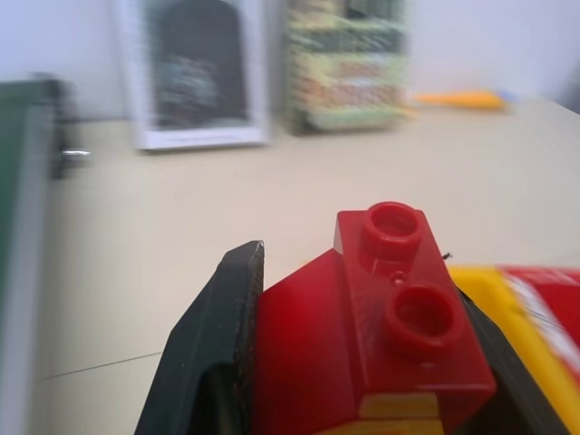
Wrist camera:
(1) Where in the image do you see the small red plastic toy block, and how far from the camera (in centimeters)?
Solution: column 393, row 316, 6 centimetres
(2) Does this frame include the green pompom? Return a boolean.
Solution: false
